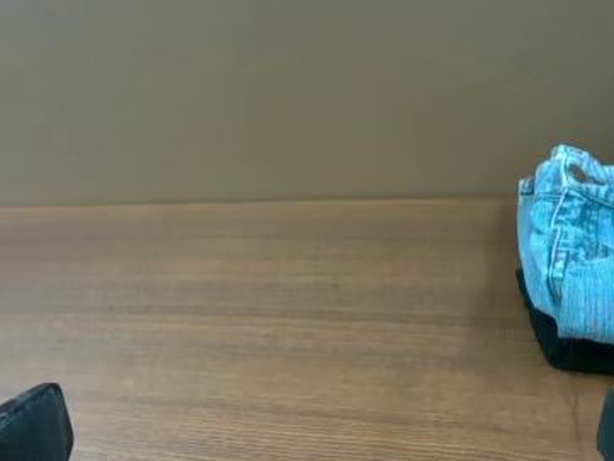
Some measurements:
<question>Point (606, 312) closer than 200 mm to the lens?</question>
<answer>No.</answer>
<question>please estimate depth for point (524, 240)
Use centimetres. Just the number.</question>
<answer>43.4</answer>
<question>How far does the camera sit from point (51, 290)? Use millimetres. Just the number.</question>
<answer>548</answer>
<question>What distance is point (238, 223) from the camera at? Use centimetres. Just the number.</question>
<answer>62.7</answer>
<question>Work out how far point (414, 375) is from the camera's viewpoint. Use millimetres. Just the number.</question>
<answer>373</answer>
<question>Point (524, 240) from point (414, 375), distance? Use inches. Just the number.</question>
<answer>5.9</answer>
